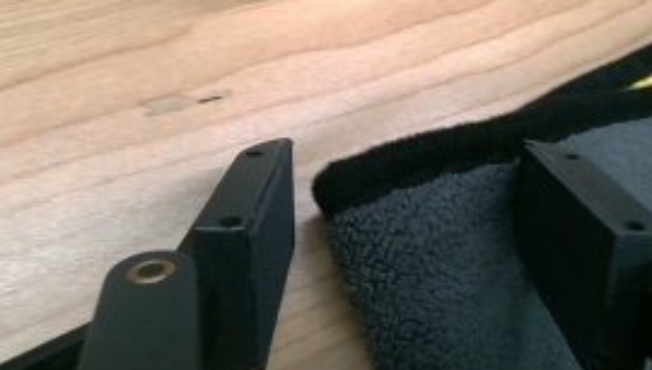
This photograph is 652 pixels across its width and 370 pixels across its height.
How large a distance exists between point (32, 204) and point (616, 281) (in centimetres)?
10.3

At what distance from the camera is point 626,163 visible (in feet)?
0.382

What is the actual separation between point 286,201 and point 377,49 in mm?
67

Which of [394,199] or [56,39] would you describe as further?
[56,39]

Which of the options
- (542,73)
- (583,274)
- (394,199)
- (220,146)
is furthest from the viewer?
(542,73)

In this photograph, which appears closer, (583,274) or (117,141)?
(583,274)

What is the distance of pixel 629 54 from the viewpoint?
151mm

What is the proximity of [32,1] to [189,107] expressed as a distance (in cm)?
4.7

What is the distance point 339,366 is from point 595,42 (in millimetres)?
125

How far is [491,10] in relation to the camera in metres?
0.153

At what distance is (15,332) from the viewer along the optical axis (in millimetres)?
96

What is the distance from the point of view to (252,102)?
12.4 centimetres

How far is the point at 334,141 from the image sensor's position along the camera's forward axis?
4.87 inches

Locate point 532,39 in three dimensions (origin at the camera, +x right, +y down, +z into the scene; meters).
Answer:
(0.062, -0.043, 0.151)

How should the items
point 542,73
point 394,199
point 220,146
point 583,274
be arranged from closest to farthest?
point 583,274
point 394,199
point 220,146
point 542,73

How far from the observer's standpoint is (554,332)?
0.297 feet

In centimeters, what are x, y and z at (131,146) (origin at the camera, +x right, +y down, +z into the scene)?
(-4.1, -0.8, 11.4)

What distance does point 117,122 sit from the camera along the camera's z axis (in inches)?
4.56

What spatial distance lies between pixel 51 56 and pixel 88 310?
59 millimetres

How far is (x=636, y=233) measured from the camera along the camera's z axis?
0.065 m

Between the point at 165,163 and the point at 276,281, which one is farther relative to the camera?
the point at 165,163

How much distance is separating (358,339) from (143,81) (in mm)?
75

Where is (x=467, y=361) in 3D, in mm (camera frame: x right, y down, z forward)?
(23, 29, 86)
